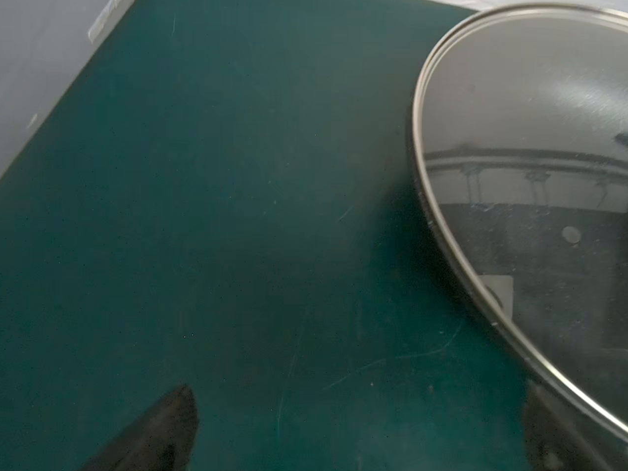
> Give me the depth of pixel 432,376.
20.0 centimeters
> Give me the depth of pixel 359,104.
29.4 centimeters
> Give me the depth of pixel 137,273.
22.9 centimeters
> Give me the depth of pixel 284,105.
29.3 centimeters
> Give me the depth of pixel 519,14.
19.1 centimeters
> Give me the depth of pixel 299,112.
28.9 centimeters
